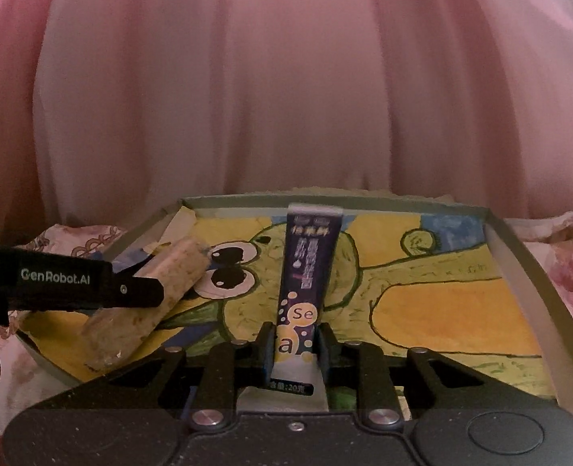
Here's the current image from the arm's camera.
Question: How far off is the surface at (266, 400) from the surface at (528, 358)? No need to be exact.
Answer: They're about 16 centimeters apart.

Question: How far off is the surface at (146, 123) from the surface at (181, 263)? No need to be exact.
Answer: They're about 32 centimeters apart.

Question: How far off is the surface at (161, 52) from the surface at (520, 315)? No need to be exact.
Answer: They're about 53 centimeters apart.

Question: depth check: the surface at (161, 52) vs the surface at (528, 358), which is farther
Answer: My answer is the surface at (161, 52).

Question: How far off is the surface at (146, 123) from whoever took this picture? No need to be exact.
Answer: 42 centimeters, roughly.

